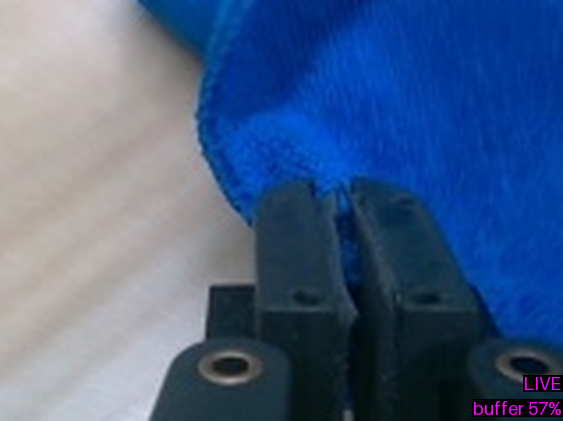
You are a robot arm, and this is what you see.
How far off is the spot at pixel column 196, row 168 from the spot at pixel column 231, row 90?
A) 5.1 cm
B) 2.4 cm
B
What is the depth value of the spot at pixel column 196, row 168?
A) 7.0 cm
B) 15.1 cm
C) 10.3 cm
B
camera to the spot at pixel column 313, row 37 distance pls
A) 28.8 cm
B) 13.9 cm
B
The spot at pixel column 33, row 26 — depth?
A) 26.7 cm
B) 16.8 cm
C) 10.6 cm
B
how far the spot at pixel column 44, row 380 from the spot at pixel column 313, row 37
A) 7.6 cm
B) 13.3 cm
A
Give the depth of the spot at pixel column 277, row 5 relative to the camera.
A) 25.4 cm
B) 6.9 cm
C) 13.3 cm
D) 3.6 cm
C
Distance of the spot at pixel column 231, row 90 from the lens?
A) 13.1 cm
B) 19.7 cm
A
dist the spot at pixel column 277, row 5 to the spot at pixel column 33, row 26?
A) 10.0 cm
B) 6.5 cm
B
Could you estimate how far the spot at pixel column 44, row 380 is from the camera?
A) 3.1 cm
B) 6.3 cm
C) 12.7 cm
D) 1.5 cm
C
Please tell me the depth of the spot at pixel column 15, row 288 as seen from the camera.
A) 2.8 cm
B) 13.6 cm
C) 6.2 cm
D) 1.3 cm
B
